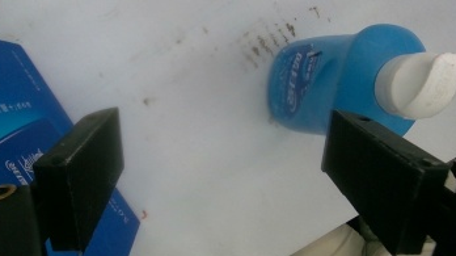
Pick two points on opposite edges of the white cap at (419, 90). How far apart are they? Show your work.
Real size: about 3.2 cm
Edges: (419, 53), (419, 118)
Size in pixels = 118 - 53 = 65 px
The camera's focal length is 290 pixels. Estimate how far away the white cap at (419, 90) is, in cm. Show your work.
Distance = focal length * real size / size in pixels = 290 * 3.2 / 65 = 14.3 cm
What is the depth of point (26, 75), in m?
0.28
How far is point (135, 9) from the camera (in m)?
0.31
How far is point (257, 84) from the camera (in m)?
0.32
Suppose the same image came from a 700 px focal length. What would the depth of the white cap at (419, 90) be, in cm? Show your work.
Distance = focal length * real size / size in pixels = 700 * 3.2 / 65 = 34.5 cm
